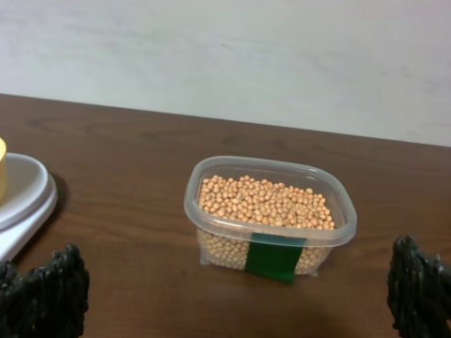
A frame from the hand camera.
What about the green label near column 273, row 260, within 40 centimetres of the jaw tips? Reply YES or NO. YES
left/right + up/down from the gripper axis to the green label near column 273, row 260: 3.8 centimetres to the right, 12.1 centimetres down
